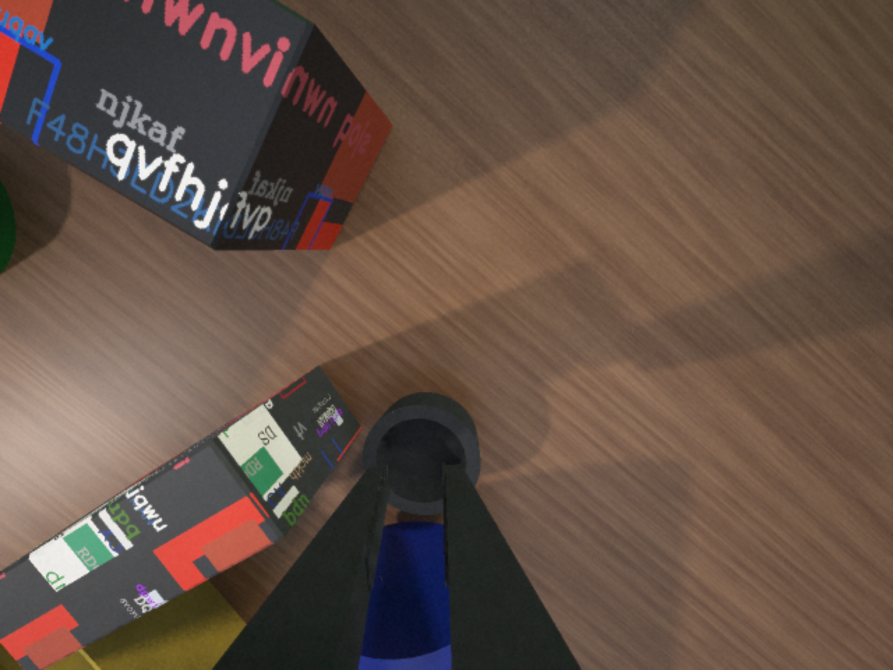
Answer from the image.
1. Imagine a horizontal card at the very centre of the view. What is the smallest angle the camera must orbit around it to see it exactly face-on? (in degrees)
roughly 13°
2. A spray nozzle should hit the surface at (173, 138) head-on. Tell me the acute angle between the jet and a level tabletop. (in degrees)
roughly 90°
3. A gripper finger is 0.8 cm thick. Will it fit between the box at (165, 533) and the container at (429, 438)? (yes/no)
no
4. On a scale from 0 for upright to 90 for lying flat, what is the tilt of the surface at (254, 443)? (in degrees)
roughly 0°
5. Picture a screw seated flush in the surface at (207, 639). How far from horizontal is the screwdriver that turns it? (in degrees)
roughly 0°
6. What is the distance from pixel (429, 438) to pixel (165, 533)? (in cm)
roughly 7.9 cm
